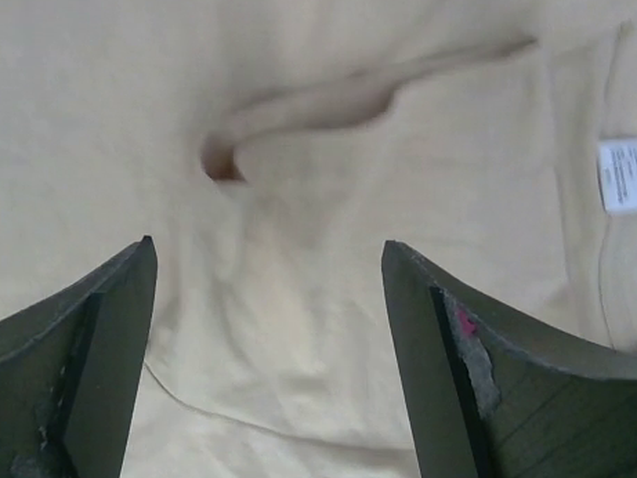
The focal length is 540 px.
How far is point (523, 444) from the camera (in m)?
0.067
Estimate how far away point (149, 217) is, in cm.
21.6
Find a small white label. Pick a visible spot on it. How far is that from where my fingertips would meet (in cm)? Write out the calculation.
Where the fingertips would meet: at (268, 255), depth ≈ 14.9 cm
Small white label: at (629, 160), depth ≈ 23.6 cm
Ahead = object depth − fingertip depth = 23.6 − 14.9 = 8.7 cm
Right of the fingertips ≈ 15.8 cm
Down from the fingertips ≈ -2.9 cm
Total distance = √(ahead² + right² + down²) = √(8.7² + 15.8² + (-2.9)²) = 18.3 cm
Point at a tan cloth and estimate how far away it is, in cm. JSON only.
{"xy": [61, 13], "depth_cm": 20.3}
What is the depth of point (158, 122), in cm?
21.5
